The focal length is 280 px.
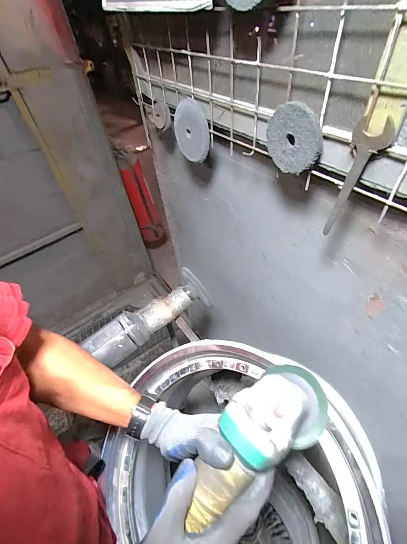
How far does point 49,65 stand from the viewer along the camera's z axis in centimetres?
94.8

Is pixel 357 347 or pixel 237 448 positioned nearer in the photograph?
pixel 237 448

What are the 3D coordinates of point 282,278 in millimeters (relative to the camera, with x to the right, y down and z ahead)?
(189, 15, 656)

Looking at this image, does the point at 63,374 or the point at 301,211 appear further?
the point at 301,211

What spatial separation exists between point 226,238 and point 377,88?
19.72 inches

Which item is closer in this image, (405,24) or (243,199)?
(405,24)

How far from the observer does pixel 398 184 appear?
311 mm

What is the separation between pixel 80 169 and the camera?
3.869 ft

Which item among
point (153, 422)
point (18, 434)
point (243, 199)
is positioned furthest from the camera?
point (243, 199)

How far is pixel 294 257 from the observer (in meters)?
0.587

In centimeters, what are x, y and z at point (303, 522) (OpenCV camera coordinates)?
(29.5, 73.5, 81.0)

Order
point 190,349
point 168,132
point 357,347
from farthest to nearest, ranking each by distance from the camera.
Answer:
point 168,132 > point 357,347 > point 190,349

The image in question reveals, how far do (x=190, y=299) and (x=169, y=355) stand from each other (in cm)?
26.5

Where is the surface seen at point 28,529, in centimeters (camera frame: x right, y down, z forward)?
(-14.2, 20.8, 22.3)

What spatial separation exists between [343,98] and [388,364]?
458mm

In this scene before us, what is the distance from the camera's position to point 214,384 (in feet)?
2.101

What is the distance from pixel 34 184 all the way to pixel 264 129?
1030 millimetres

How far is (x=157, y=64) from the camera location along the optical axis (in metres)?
0.577

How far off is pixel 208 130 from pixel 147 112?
0.231 meters

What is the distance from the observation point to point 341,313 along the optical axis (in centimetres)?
54.2

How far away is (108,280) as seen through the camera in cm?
154.9

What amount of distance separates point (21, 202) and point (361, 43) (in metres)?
1.232

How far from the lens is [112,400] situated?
374mm
